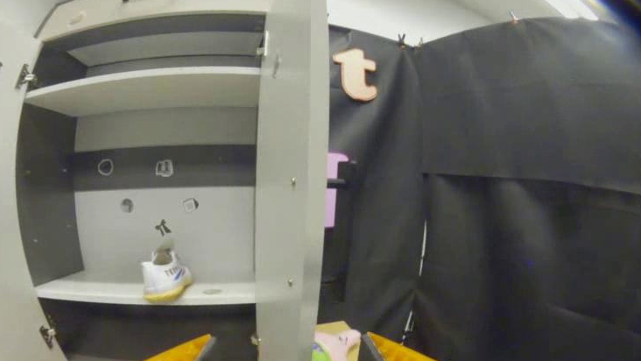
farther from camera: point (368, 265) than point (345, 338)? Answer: yes
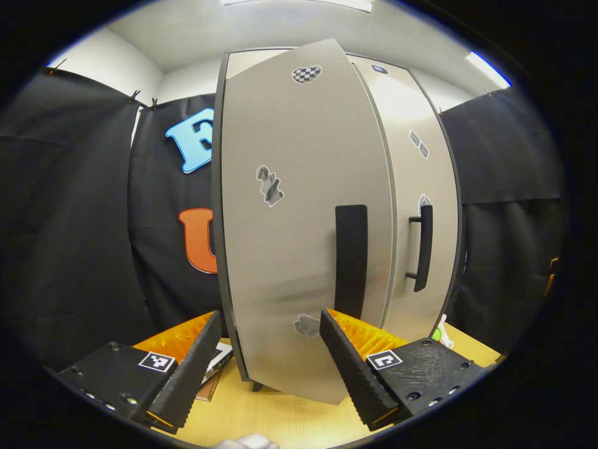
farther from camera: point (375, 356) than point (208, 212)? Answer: no
